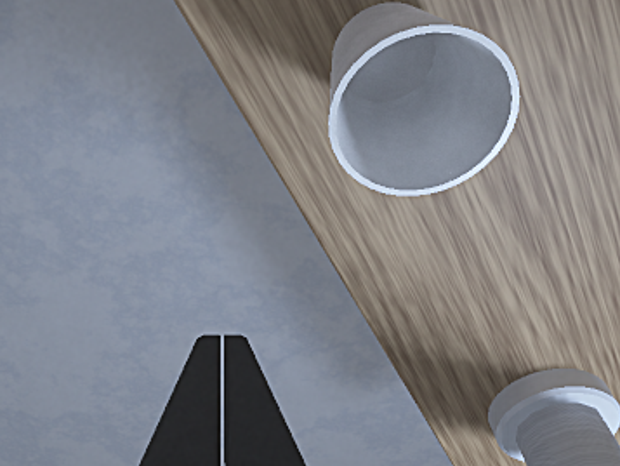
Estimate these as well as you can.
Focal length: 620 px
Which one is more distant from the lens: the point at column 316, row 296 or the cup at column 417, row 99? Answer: point at column 316, row 296
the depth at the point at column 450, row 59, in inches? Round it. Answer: 12
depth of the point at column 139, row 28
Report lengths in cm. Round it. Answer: 97
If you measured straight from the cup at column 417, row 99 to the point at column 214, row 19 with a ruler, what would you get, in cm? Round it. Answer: 12
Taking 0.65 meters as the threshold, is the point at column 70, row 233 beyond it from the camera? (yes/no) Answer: Yes.
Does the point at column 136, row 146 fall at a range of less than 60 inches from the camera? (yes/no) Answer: Yes.
